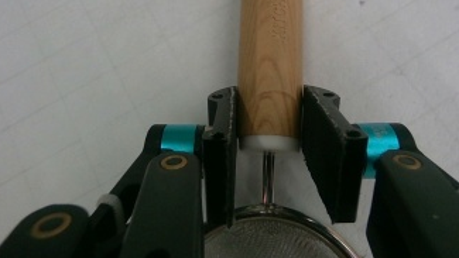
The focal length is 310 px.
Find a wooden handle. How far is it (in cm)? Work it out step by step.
Pixel: (270, 85)
Edge pixels: (240, 41), (301, 41)
Apparent size = 301 - 240 = 61 px
True size ≈ 1.9 cm
Depth = focal length * true size / apparent size = 310 * 1.9 / 61 = 9.7 cm
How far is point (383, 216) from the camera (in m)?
0.06
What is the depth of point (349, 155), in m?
0.07
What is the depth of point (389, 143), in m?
0.07
